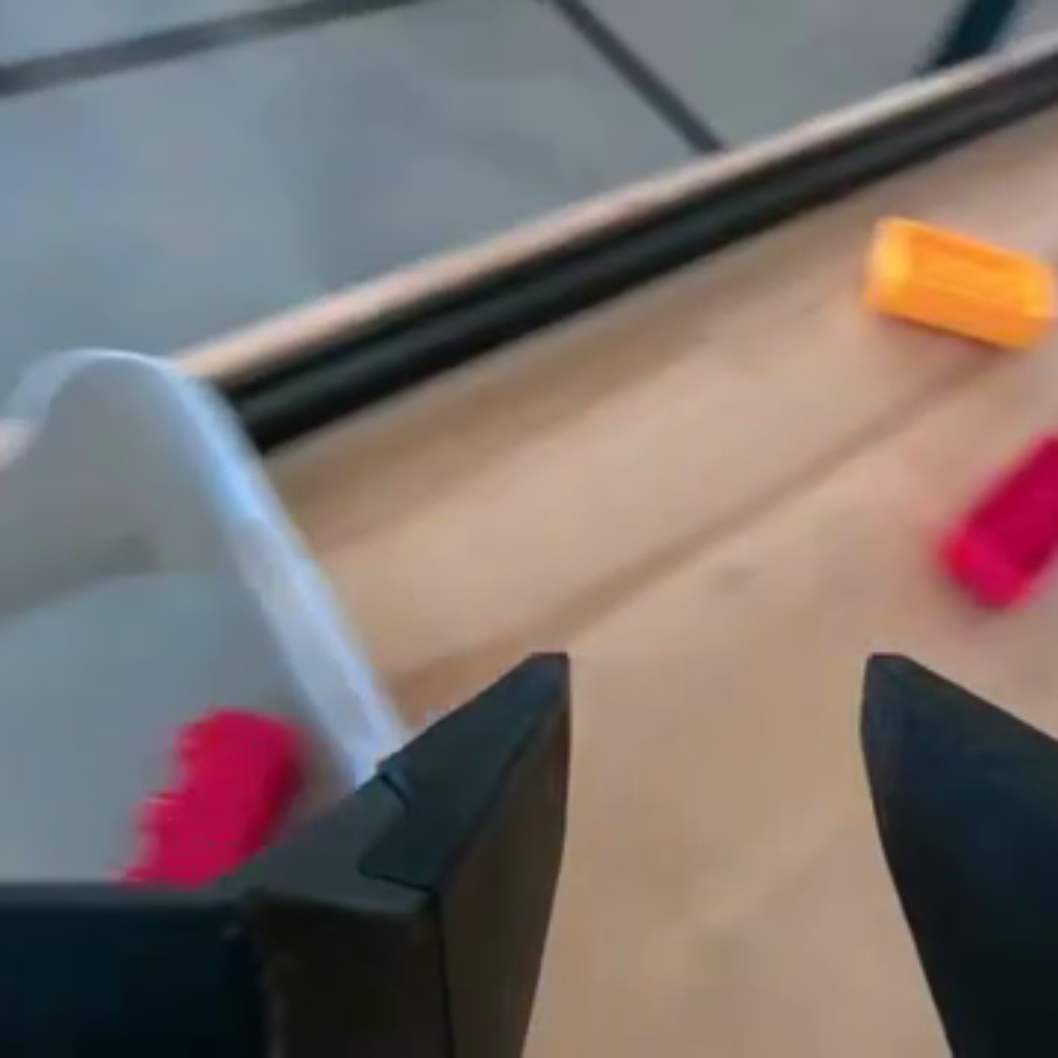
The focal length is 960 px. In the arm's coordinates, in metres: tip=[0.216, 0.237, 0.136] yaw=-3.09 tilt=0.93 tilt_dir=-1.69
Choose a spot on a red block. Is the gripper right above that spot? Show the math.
Red block: pixel (1000, 548)
Spot straight below the gripper: (549, 931)
Offset right in the image ≈ 0.134 m
Offset up in the image ≈ 0.116 m
Image right, in the arm's axes = (cos(yaw), sin(yaw)) = (cos(-3.09), sin(-3.09)) = (-0.999, -0.052)
Image up, in the arm's axes = (-sin(yaw), cos(yaw)) = (0.052, -0.999)
Move = offset right × image right + offset up × image up = 0.134 × (-0.999, -0.052) + 0.116 × (0.052, -0.999) = (-0.128, -0.123) m
Goal = tip + move = (0.216, 0.237) + (-0.128, -0.123) = (0.088, 0.114) m
Distance to move = √((-0.128)² + (-0.123)²) = 0.178 m
Lined up (within 0.02 m)? 0.178 ≥ 0.02, so no
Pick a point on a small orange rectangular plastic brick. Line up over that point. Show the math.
Small orange rectangular plastic brick: pixel (947, 280)
Spot straight below the gripper: (549, 931)
Offset right in the image ≈ 0.134 m
Offset up in the image ≈ 0.232 m
Image right, in the arm's axes = (cos(yaw), sin(yaw)) = (cos(-3.09), sin(-3.09)) = (-0.999, -0.052)
Image up, in the arm's axes = (-sin(yaw), cos(yaw)) = (0.052, -0.999)
Move = offset right × image right + offset up × image up = 0.134 × (-0.999, -0.052) + 0.232 × (0.052, -0.999) = (-0.122, -0.239) m
Goal = tip + move = (0.216, 0.237) + (-0.122, -0.239) = (0.094, -0.002) m
Distance to move = √((-0.122)² + (-0.239)²) = 0.268 m
Lined up before moving (within 0.02 m)? 0.268 ≥ 0.02, so no
